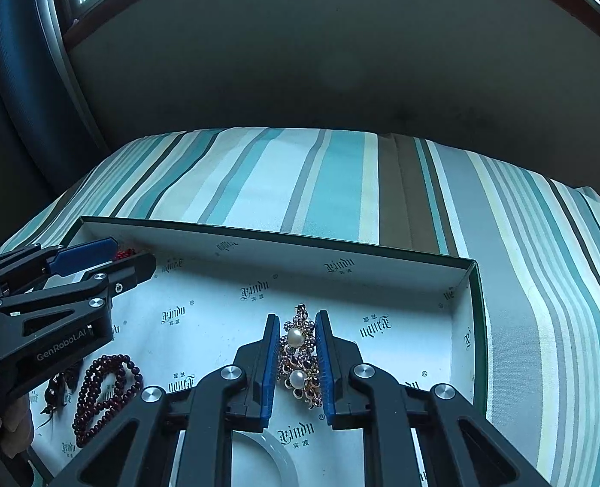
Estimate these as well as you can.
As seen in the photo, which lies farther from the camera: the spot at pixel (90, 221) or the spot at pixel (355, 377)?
the spot at pixel (90, 221)
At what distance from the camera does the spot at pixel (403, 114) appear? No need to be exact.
48cm
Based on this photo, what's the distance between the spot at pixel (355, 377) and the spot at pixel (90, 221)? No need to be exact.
26cm
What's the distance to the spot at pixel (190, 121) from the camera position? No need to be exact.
60cm
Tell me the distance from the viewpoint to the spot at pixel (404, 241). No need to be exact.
19cm
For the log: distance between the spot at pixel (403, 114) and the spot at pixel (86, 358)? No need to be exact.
63cm
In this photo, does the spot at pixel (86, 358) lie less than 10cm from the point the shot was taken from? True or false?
false
